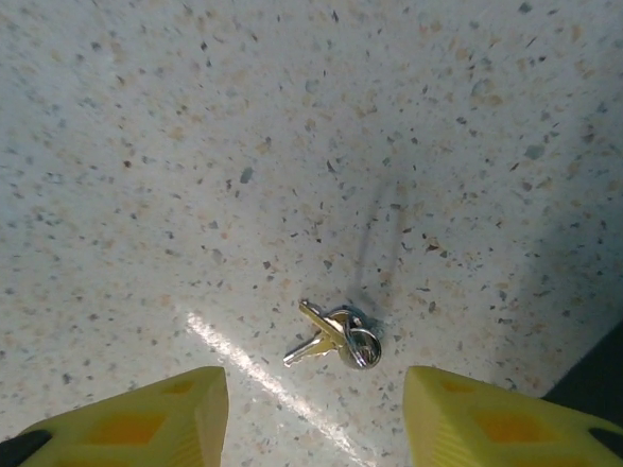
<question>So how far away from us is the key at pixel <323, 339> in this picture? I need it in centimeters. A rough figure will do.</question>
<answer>14cm</answer>
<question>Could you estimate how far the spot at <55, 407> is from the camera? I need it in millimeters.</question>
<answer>157mm</answer>
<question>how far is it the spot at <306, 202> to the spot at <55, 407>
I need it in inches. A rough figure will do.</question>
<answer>5in</answer>
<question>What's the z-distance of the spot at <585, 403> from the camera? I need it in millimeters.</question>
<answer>123mm</answer>
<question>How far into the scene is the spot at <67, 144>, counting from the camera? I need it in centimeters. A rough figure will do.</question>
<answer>14cm</answer>
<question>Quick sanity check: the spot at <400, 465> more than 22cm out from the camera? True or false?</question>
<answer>False</answer>
